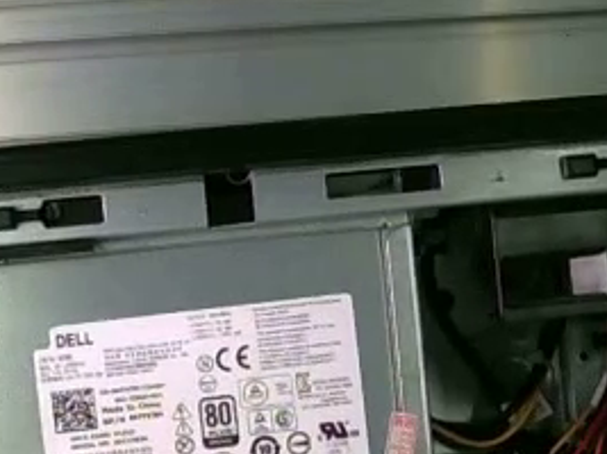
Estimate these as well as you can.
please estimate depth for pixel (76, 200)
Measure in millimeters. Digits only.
203

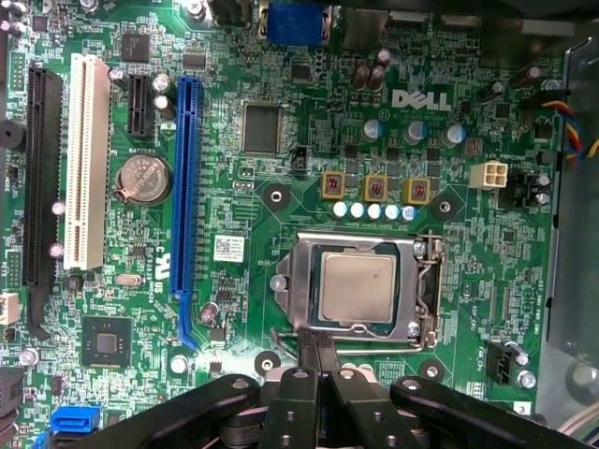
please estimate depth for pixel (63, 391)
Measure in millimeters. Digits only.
166

